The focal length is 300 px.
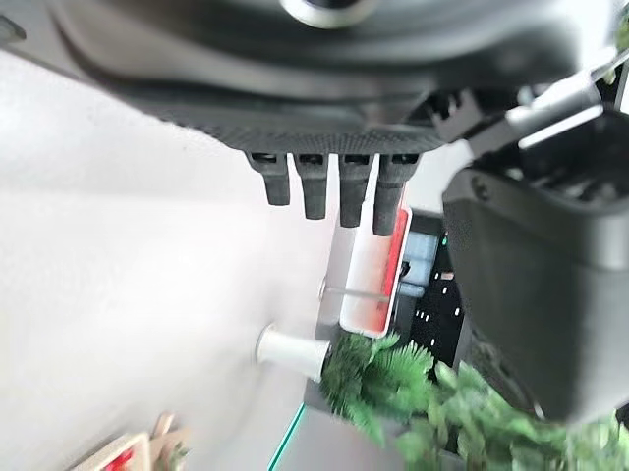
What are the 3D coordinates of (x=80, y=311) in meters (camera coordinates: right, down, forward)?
(-0.602, 0.160, 0.714)

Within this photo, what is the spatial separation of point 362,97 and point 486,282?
2.12 inches

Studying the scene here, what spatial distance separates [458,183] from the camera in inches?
2.84

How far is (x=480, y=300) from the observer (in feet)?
0.266

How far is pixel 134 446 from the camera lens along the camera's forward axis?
890mm

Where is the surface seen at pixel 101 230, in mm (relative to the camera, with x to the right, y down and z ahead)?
(-557, -37, 725)

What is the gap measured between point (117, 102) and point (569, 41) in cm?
89.2

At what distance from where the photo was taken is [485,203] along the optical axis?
66 mm

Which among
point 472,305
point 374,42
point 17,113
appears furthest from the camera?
point 17,113

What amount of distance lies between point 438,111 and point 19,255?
0.807 metres

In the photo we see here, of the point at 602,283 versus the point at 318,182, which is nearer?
the point at 602,283

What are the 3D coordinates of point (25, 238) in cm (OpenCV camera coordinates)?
(-59.5, -1.2, 57.5)

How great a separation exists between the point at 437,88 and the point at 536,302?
50mm

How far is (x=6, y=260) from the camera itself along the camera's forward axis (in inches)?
21.67

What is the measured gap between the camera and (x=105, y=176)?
70.6 centimetres

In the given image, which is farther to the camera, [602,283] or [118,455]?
[118,455]

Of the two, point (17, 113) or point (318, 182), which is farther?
point (17, 113)

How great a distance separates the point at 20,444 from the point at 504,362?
1.000 meters

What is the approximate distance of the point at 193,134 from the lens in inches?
37.50

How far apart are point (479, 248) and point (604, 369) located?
3.4cm

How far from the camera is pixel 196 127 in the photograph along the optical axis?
0.254 ft

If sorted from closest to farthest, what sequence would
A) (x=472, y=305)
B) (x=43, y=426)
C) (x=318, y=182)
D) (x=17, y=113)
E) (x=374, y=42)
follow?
1. (x=374, y=42)
2. (x=472, y=305)
3. (x=318, y=182)
4. (x=17, y=113)
5. (x=43, y=426)

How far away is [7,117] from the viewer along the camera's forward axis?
506 millimetres
